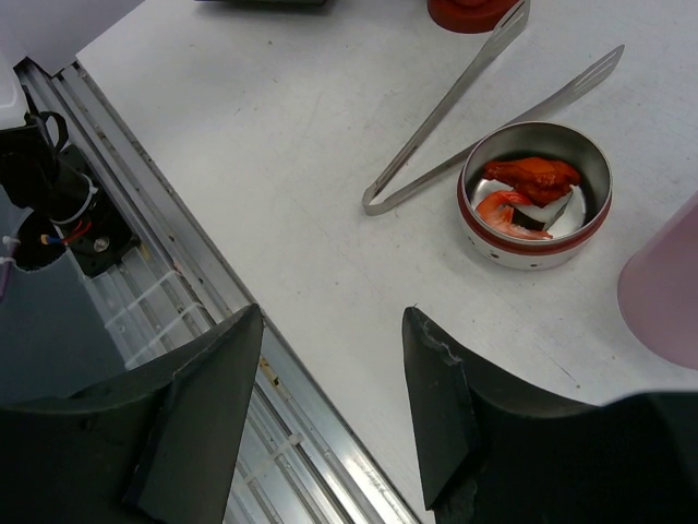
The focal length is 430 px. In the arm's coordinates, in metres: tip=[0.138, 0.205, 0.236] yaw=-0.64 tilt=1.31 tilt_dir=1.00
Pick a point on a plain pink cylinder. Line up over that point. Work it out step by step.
Plain pink cylinder: pixel (658, 284)
Where the gripper would land: (408, 397)
Offset right in the picture ≈ 0.172 m
Offset up in the picture ≈ 0.057 m
Picture right, in the arm's axes = (cos(yaw), sin(yaw)) = (cos(-0.64), sin(-0.64)) = (0.802, -0.597)
Picture up, in the arm's axes = (-sin(yaw), cos(yaw)) = (0.597, 0.802)
Move = offset right · picture right + offset up · picture up = 0.172 · (0.802, -0.597) + 0.057 · (0.597, 0.802) = (0.172, -0.057) m
New position = tip + move = (0.138, 0.205) + (0.172, -0.057) = (0.310, 0.148) m
Length of the move = √(0.172² + (-0.057)²) = 0.181 m
Already lined up (within 0.02 m)? 0.181 ≥ 0.02, so no
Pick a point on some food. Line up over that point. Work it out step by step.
Food: pixel (543, 180)
Where the gripper would land: (408, 397)
Offset right in the picture ≈ 0.118 m
Offset up in the picture ≈ 0.146 m
Picture right, in the arm's axes = (cos(yaw), sin(yaw)) = (cos(-0.64), sin(-0.64)) = (0.802, -0.597)
Picture up, in the arm's axes = (-sin(yaw), cos(yaw)) = (0.597, 0.802)
Move = offset right · picture right + offset up · picture up = 0.118 · (0.802, -0.597) + 0.146 · (0.597, 0.802) = (0.182, 0.047) m
New position = tip + move = (0.138, 0.205) + (0.182, 0.047) = (0.320, 0.252) m
Length of the move = √(0.182² + 0.047²) = 0.188 m
Already lined up (within 0.02 m)? 0.188 ≥ 0.02, so no
